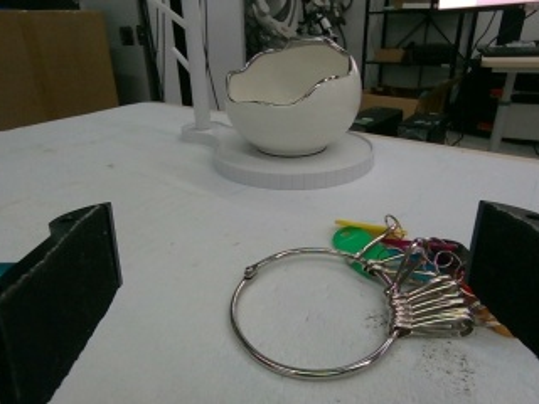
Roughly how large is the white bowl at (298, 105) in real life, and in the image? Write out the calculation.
True size ≈ 12.0 cm
Opposite edges: (233, 124), (357, 75)
Apparent size = sqrt((357 - 233)^2 + (124 - 75)^2) = 133 px
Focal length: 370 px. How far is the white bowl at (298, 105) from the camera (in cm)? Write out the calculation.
Depth = focal length * true size / apparent size = 370 * 12.0 / 133 = 33.4 cm
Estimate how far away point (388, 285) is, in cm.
18.9
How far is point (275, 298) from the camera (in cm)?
19.5
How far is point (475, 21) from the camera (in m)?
2.580
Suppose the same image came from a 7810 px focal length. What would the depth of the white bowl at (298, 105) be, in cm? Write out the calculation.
Depth = focal length * true size / apparent size = 7810 * 12.0 / 133 = 704.7 cm
